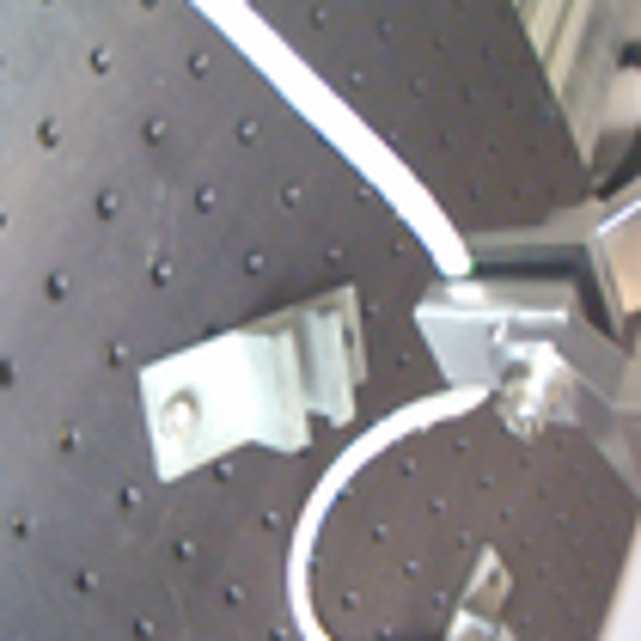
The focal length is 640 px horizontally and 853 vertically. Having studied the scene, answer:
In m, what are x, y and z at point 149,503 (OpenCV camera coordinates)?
(-0.055, 0.045, 0.199)

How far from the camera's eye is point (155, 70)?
19.7cm

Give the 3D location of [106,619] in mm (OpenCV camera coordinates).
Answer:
(-68, 72, 190)

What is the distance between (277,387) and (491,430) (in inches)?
5.79

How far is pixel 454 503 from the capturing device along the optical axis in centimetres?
29.0

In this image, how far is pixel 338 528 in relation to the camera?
0.815 ft

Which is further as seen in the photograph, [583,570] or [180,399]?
[583,570]

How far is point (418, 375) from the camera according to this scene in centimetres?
27.3

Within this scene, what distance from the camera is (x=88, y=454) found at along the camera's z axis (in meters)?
0.186

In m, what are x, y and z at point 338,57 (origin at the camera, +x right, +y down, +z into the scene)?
(0.007, -0.077, 0.244)

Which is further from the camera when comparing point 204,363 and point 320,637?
point 320,637

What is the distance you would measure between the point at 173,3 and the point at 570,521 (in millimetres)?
305

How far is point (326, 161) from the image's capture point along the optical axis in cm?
24.1

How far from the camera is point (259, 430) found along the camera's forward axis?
215mm

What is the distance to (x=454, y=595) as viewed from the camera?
11.55 inches

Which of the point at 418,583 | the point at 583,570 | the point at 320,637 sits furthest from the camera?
the point at 583,570

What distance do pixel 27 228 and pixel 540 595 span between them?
0.990ft

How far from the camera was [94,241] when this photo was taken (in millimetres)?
187

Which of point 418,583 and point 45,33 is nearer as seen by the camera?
point 45,33

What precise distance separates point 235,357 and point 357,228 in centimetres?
6.7

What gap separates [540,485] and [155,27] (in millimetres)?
263

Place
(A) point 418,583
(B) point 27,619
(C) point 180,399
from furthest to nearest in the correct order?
(A) point 418,583 → (C) point 180,399 → (B) point 27,619

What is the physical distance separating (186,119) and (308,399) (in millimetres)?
87
